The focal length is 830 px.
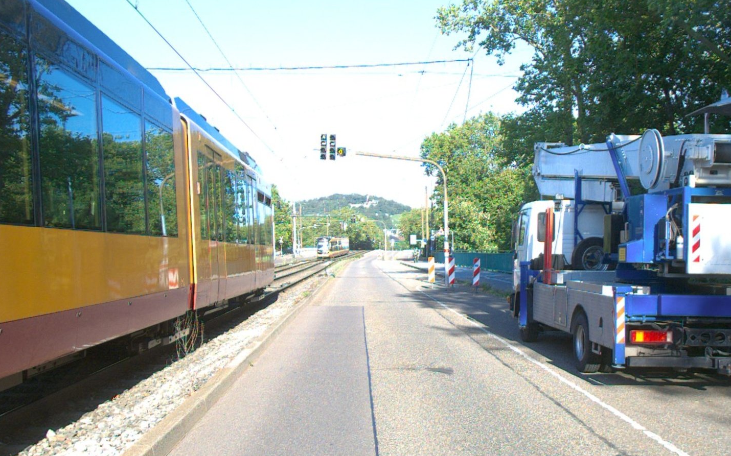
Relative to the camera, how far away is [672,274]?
983cm

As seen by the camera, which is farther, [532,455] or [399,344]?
[399,344]

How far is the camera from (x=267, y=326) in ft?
52.9

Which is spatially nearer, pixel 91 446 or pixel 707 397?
pixel 91 446

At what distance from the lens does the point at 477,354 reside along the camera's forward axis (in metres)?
12.3

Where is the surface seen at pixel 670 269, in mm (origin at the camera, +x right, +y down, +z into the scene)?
(3710, 479, 9949)

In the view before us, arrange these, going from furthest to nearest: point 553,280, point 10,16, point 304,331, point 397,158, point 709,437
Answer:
point 397,158 > point 304,331 > point 553,280 > point 709,437 > point 10,16

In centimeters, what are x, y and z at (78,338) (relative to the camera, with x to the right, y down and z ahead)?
(-249, 92, 721)

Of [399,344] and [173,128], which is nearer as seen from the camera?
[173,128]

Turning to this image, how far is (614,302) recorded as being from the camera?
9.41 meters

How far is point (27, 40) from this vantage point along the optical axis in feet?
21.2

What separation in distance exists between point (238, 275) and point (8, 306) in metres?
10.8

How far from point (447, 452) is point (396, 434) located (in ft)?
2.13

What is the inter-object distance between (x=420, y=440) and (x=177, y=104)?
7.57 meters

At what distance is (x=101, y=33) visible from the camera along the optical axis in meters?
8.88

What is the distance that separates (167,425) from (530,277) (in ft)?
28.3

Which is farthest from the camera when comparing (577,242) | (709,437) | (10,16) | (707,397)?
(577,242)

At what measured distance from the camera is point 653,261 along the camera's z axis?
992cm

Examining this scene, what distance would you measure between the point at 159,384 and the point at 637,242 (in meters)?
5.68

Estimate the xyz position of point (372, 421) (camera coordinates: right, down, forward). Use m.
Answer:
(0.06, 1.66, 7.40)

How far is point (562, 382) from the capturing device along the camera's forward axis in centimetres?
976

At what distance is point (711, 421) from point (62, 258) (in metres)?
5.96

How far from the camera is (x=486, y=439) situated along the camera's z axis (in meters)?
6.85
